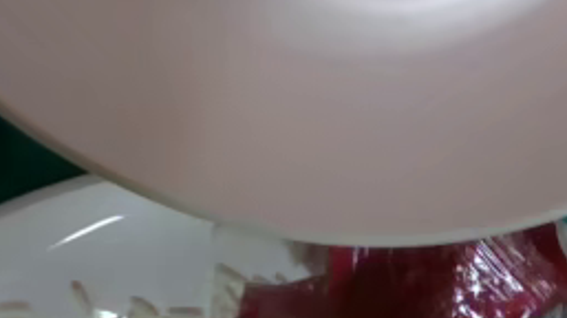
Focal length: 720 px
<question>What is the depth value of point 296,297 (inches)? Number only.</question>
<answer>5</answer>
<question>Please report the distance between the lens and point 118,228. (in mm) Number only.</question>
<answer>132</answer>
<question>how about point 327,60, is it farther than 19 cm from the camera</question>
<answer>No.</answer>
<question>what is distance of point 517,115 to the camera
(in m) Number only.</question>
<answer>0.09</answer>
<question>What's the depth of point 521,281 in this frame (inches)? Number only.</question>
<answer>5</answer>
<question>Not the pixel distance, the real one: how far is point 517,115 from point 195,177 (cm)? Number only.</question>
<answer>4</answer>
